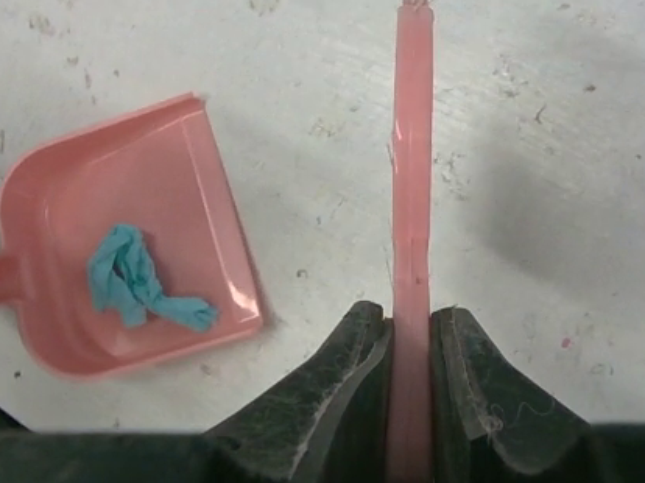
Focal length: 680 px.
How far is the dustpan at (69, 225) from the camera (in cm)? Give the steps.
Physical size ≈ 14.4 cm
Opposite edges: (45, 145), (113, 373)
Size in pixels = √((113 - 45)² + (373 - 145)²) = 238 px
Depth = focal length · physical size / size in pixels = 680 · 14.4 / 238 = 41.1 cm
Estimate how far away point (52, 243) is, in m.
0.41
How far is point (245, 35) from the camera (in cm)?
39.2
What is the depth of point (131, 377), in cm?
40.4
